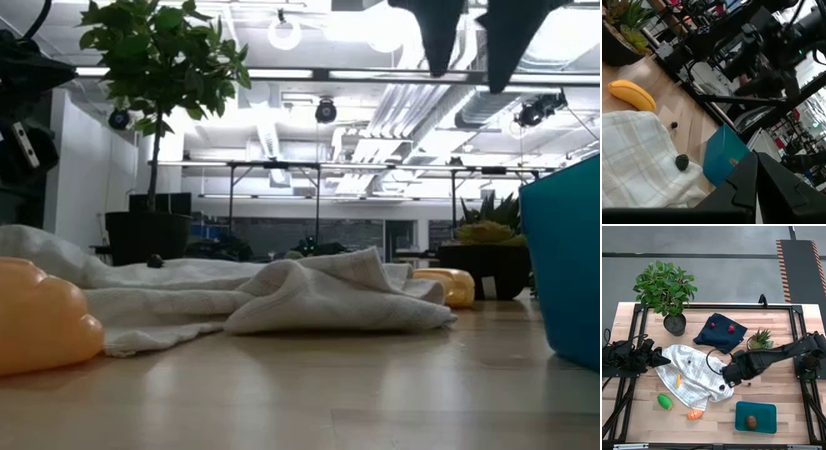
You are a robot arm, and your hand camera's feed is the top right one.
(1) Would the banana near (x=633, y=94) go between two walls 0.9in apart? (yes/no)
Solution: No
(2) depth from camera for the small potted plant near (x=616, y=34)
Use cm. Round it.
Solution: 42
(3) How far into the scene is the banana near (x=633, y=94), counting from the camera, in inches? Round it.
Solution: 16
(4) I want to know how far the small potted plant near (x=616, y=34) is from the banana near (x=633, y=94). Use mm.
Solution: 125
